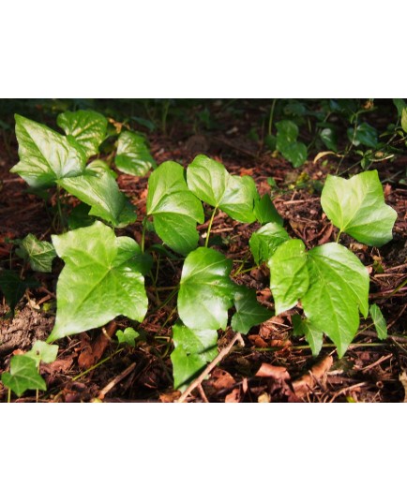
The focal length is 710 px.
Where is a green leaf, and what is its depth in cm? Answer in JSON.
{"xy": [97, 280], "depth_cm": 54.4}
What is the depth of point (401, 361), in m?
0.626
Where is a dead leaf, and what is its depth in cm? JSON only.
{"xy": [311, 376], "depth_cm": 61.1}
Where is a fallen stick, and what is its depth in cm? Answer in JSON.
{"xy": [211, 367], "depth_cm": 59.5}
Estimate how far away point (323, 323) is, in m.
0.532
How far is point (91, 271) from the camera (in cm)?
54.6
